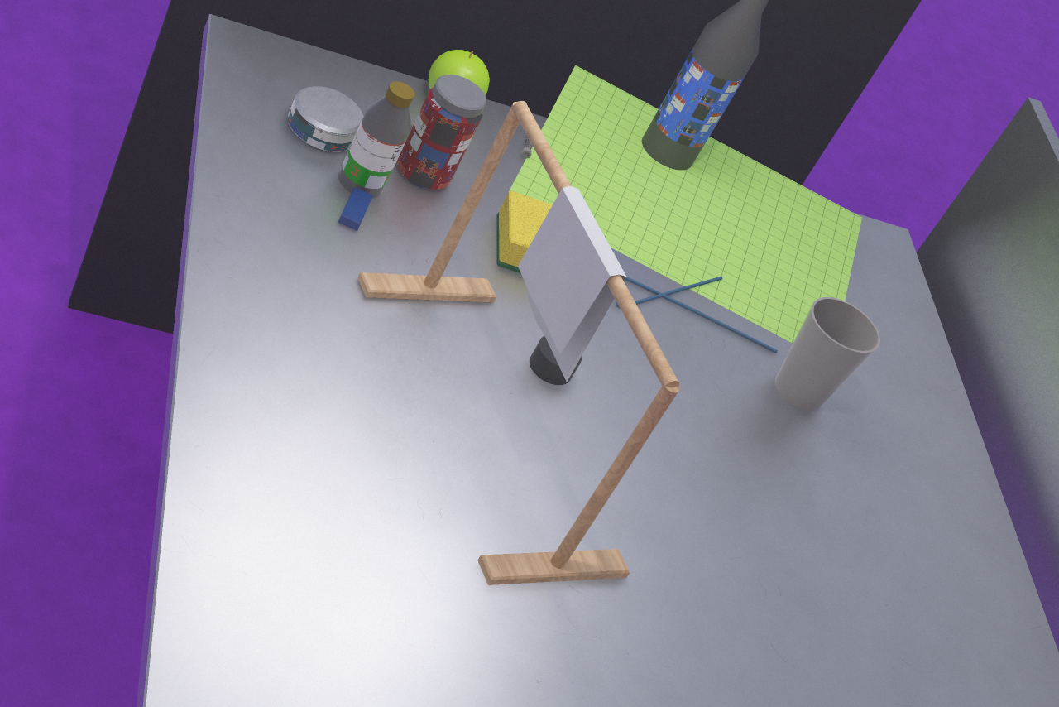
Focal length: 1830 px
1. From this vantage point, how far off is the bottle at pixel 378,141 in meters?
2.04 m
2. Hey, which is nearer the camera, pixel 679,167 or pixel 987,691?
pixel 987,691
3. Based on this photo, what's the distance between the block at pixel 355,209 and the jar at pixel 442,132 in meters?
0.14 m
4. how far away is the block at pixel 355,209 from the camera in this shot
[meters]
2.05 m
5. What is the distance between the camera and the jar at pixel 442,132 in meters?
2.09 m
6. Could you tell me how far apart pixel 826,327 and the can at pixel 324,118 really are in meters?
0.63 m
7. Looking at this photo, what's the depth of the can at pixel 324,118 in meters?
2.11 m
8. How far away does pixel 962,537 sit from the point where this was shot in meters?
2.09 m
